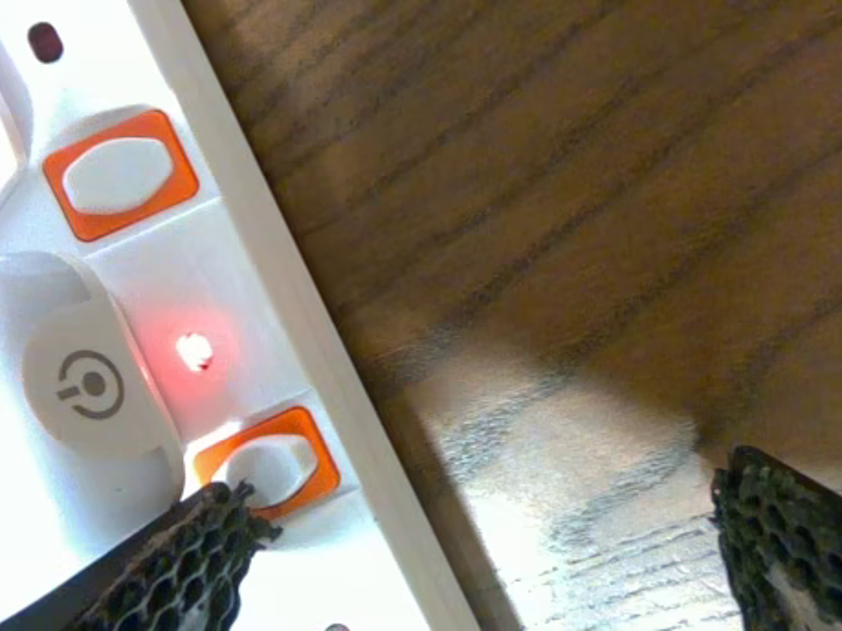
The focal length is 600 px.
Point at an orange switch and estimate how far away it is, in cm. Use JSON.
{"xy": [121, 175], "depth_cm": 9.7}
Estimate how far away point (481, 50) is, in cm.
10.3
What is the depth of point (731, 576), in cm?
7.7
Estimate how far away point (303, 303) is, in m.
0.109
